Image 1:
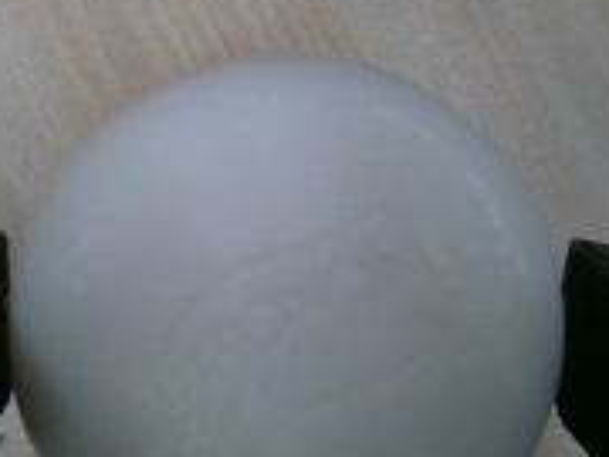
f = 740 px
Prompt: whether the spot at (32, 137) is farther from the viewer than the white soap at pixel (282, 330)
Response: yes

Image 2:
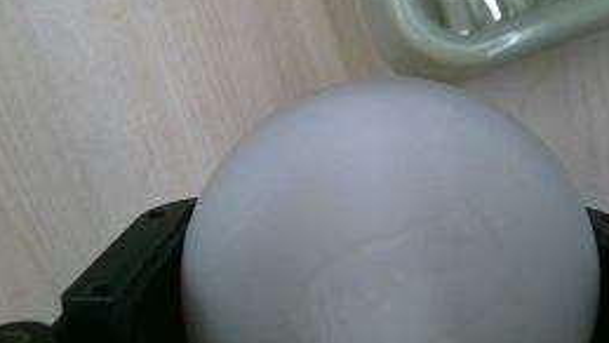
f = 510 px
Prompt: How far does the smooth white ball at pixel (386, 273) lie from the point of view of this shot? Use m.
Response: 0.068

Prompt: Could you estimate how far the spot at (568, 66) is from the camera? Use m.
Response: 0.155

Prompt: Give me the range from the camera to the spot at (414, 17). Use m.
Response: 0.123

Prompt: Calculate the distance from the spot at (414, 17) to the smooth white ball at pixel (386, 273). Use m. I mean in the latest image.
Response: 0.077

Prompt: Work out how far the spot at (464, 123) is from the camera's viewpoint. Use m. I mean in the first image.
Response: 0.086

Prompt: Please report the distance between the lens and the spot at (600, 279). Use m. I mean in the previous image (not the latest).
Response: 0.083

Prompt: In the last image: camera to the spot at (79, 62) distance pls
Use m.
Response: 0.164

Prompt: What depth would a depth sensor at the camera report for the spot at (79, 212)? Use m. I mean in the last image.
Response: 0.166

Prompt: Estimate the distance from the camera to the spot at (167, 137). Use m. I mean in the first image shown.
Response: 0.079

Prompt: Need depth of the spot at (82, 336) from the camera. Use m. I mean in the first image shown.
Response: 0.080

